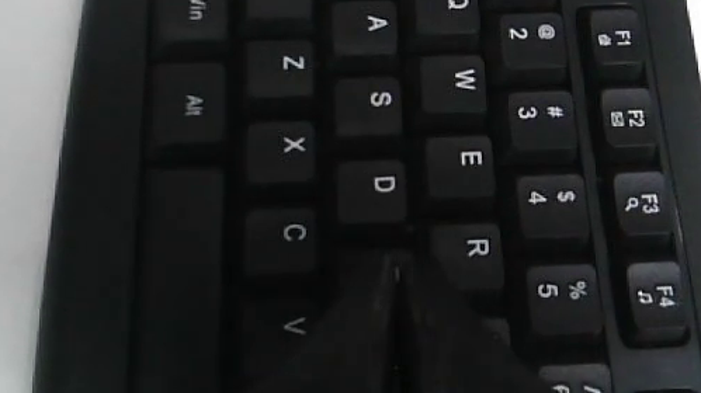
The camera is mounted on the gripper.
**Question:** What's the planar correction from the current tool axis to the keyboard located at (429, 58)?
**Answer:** 0.008 meters to the right / 0.038 meters up

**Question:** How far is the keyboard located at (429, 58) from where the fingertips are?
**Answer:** About 0.063 meters

